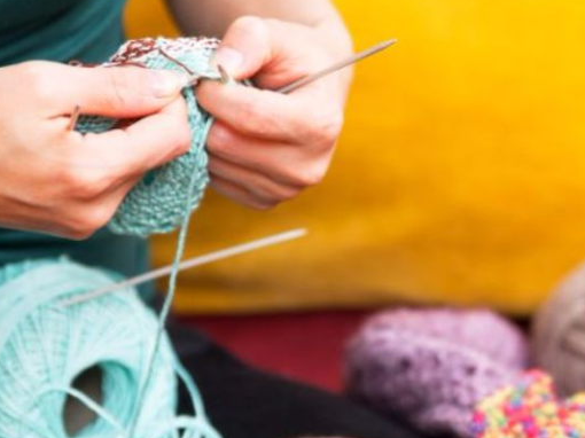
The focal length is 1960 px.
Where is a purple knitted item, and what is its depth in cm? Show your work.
Location: (435, 367)
Endpoints: (345, 367), (524, 367)
Apparent size = 524 - 345 = 179 px
Physical size ~ 8.7 cm
Depth = focal length * physical size / apparent size = 1960 * 8.7 / 179 = 95.3 cm
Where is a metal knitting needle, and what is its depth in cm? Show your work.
Location: (338, 67)
Endpoints: (277, 91), (397, 39)
Apparent size = sqrt((397 - 277)**2 + (91 - 39)**2) = 131 px
Physical size ~ 5.3 cm
Depth = focal length * physical size / apparent size = 1960 * 5.3 / 131 = 79.3 cm
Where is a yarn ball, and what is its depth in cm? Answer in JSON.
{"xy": [41, 376], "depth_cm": 81.9}
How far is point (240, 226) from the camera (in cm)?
108.4
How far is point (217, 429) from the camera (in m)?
0.902
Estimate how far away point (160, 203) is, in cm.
79.8
